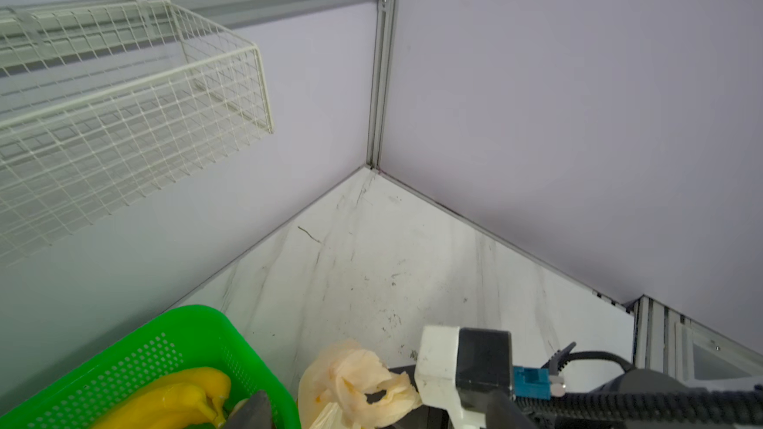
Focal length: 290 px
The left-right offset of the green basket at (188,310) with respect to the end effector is 265 mm to the left.
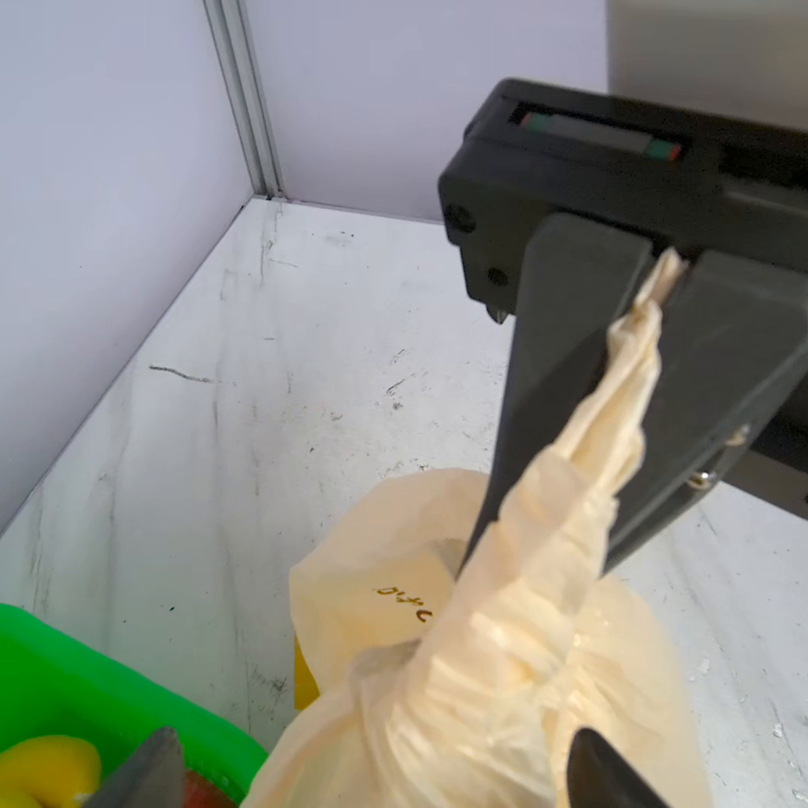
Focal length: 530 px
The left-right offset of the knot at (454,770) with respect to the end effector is 11 mm to the right.
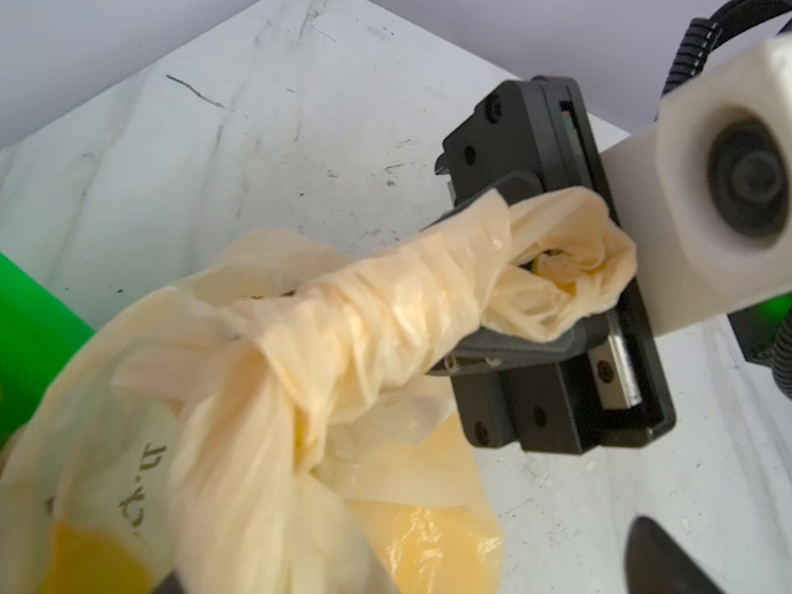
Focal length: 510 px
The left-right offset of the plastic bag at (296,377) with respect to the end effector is 22 mm to the left.
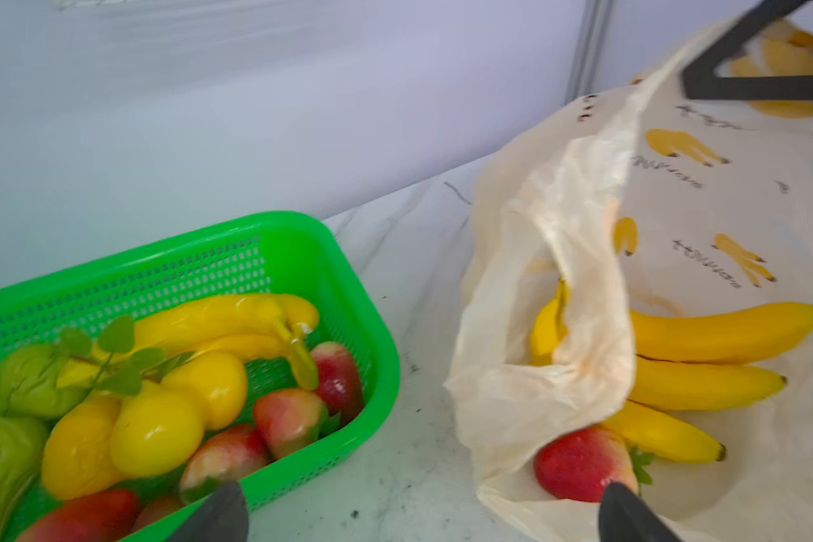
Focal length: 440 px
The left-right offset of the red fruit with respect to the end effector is 120 mm to the right.
